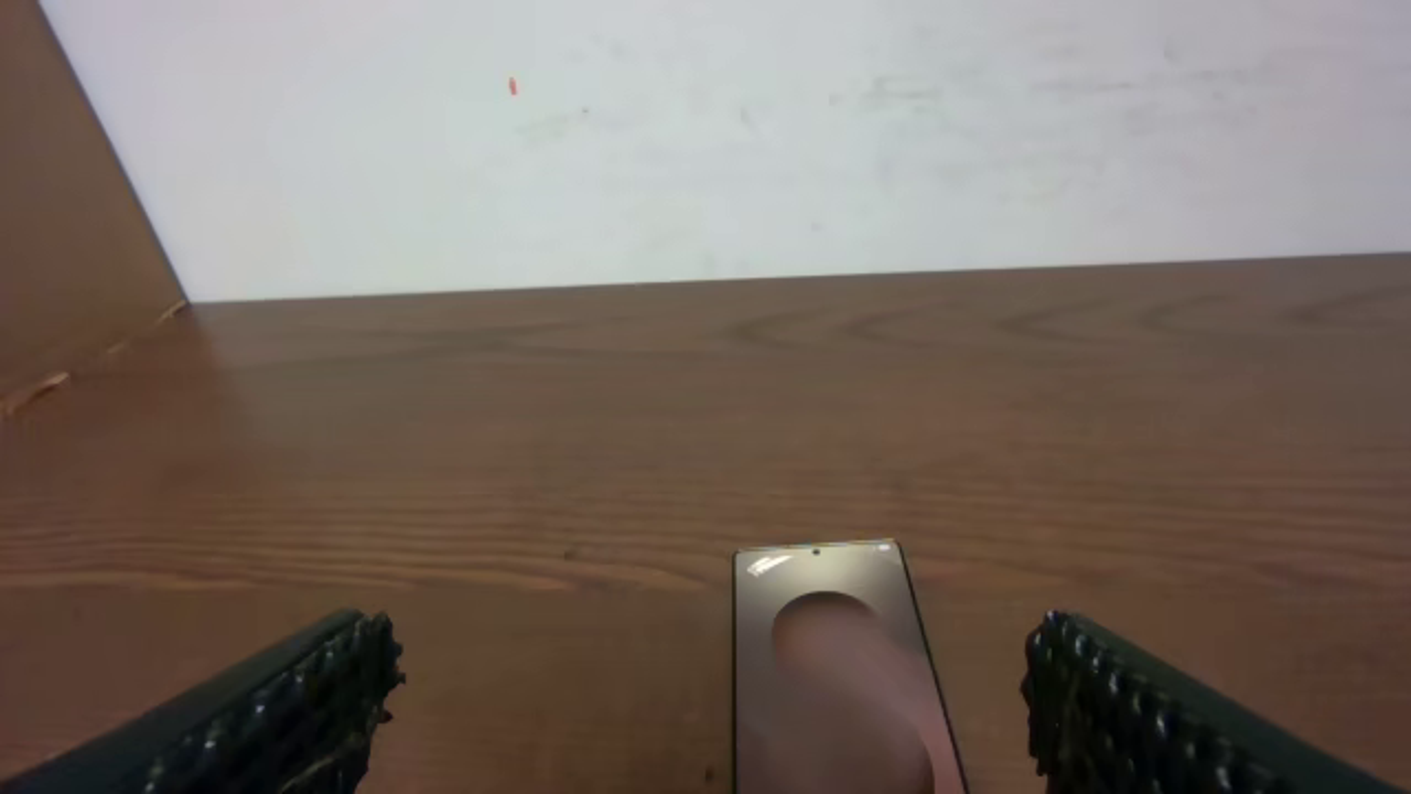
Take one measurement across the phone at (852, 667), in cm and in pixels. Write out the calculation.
Real size ≈ 7.6 cm
Endpoints: (736, 669), (932, 666)
Size in pixels = sqrt((932 - 736)^2 + (669 - 666)^2) = 196 px
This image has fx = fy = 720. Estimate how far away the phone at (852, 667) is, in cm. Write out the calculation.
Depth = focal length * real size / size in pixels = 720 * 7.6 / 196 = 27.9 cm
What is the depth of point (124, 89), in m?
0.560
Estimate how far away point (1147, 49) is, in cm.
51.0
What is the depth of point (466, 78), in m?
0.543
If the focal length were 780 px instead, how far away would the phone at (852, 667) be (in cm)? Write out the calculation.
Depth = focal length * real size / size in pixels = 780 * 7.6 / 196 = 30.2 cm
